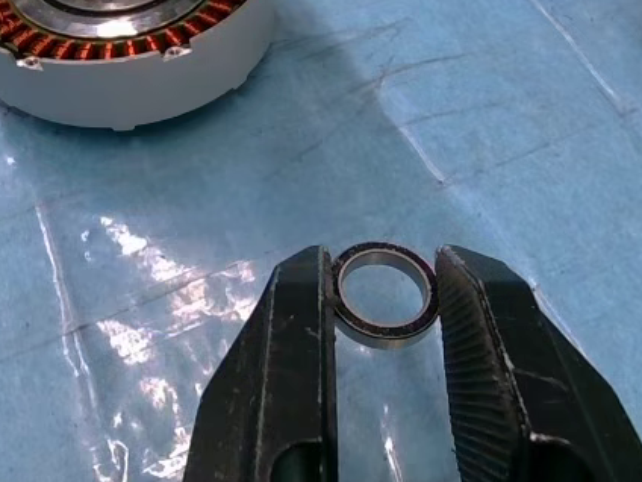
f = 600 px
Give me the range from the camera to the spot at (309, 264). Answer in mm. 92 mm
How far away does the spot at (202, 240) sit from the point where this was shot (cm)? 15.3 cm
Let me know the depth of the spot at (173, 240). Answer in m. 0.153 m
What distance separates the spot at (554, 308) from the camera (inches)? 6.0 in
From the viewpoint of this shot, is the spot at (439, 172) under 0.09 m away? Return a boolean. false
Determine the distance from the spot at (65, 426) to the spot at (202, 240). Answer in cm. 5.3 cm
